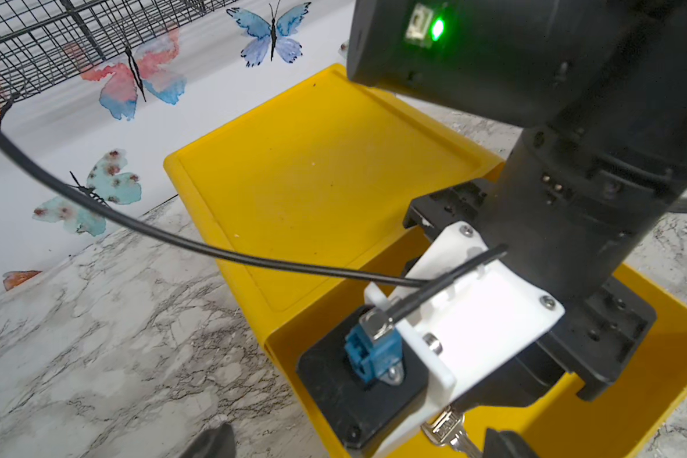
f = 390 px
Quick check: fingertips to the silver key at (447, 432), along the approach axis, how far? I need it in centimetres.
The silver key at (447, 432): 5.4 centimetres.
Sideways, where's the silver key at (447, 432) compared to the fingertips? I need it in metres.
Around 0.042 metres to the right.
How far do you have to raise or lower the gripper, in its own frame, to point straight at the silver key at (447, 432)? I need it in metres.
It's 0.069 metres down in the gripper's frame.
